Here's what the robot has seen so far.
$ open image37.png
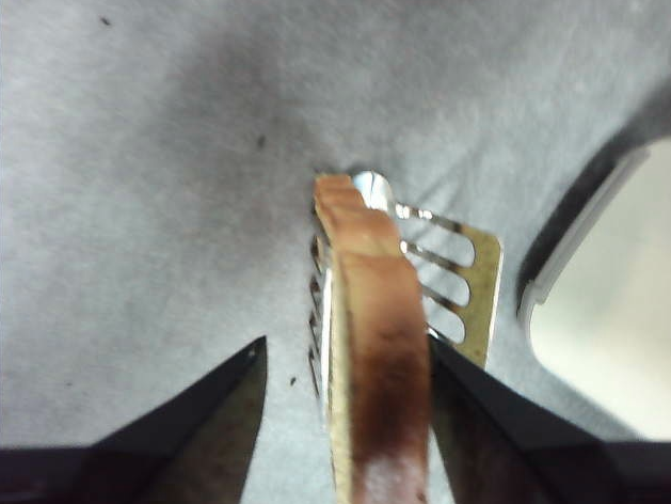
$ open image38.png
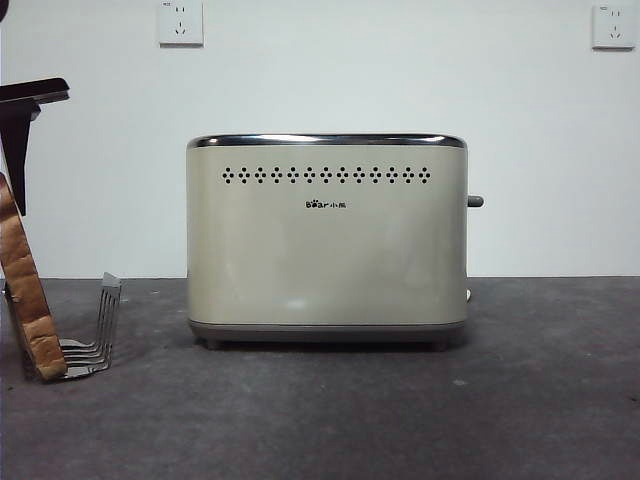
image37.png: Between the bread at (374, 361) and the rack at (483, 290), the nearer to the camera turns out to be the bread.
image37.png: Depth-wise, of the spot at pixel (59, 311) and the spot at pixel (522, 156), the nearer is the spot at pixel (59, 311).
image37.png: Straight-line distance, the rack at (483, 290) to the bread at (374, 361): 11.2 centimeters.
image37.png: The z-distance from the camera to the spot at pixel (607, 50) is 26.6 centimeters.
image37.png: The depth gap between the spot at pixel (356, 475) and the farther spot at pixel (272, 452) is 15.9 centimeters.
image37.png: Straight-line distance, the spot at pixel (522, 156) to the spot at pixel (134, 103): 19.4 centimeters.
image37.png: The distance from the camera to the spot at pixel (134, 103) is 19.5 centimeters.
